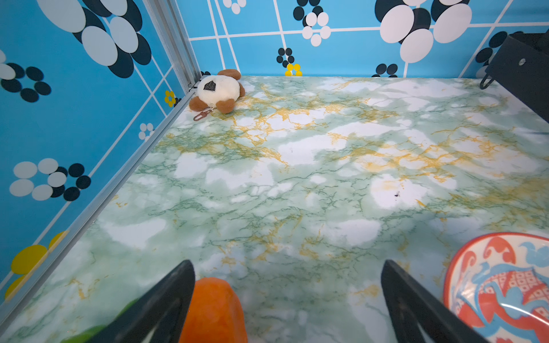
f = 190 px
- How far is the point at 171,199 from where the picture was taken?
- It's roughly 22.9 cm from the lens.
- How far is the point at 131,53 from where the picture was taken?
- It's roughly 31.8 cm from the lens.
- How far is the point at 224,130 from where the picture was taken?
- It's roughly 30.1 cm from the lens.
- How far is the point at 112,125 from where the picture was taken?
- It's roughly 29.0 cm from the lens.
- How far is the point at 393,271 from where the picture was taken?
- It's roughly 8.6 cm from the lens.
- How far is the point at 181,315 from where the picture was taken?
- It's roughly 8.7 cm from the lens.
